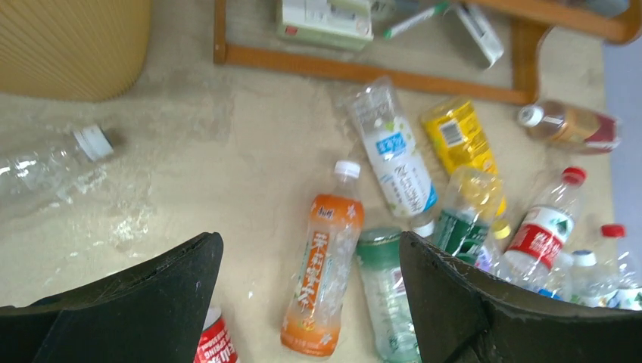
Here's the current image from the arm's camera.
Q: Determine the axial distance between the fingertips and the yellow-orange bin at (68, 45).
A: 13.4cm forward.
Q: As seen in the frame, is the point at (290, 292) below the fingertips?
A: Yes.
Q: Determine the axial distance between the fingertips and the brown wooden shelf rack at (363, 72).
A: 30.7cm forward.
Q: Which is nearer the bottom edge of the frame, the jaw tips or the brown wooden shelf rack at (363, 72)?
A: The jaw tips are nearer the bottom of the frame than the brown wooden shelf rack at (363, 72).
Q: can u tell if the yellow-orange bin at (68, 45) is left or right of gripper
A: I'm going with left.
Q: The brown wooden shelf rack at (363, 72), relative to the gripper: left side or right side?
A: Right, judging by the image.
